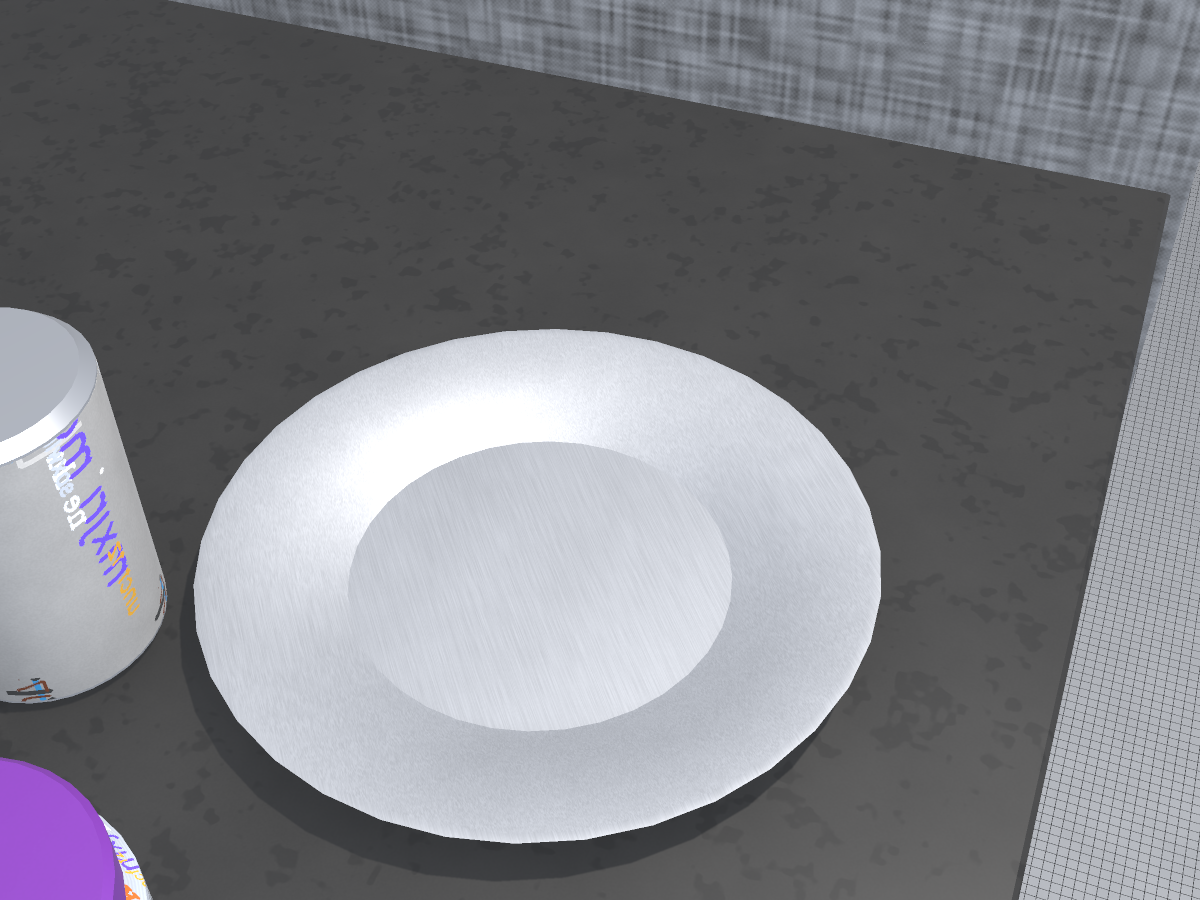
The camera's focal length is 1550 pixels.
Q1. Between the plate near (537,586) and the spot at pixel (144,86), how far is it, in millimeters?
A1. Estimated: 395 millimeters.

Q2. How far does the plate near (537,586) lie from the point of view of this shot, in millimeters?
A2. That's 531 millimeters.

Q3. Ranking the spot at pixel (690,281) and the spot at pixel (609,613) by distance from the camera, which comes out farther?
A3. Probably the spot at pixel (690,281).

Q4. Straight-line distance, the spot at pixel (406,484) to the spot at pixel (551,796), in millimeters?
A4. Approximately 151 millimeters.

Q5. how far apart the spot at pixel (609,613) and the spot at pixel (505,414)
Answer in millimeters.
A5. That's roughly 102 millimeters.

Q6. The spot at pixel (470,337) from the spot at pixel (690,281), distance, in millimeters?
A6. Roughly 107 millimeters in a straight line.

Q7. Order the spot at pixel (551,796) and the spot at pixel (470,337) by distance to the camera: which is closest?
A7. The closer one is the spot at pixel (551,796).

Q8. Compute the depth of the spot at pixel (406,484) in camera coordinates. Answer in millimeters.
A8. Maybe 567 millimeters.

